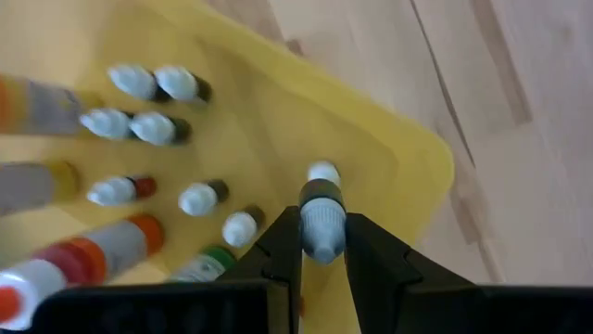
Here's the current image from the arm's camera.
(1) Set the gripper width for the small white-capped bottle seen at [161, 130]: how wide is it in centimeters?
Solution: The real width of the small white-capped bottle seen at [161, 130] is roughly 1.8cm.
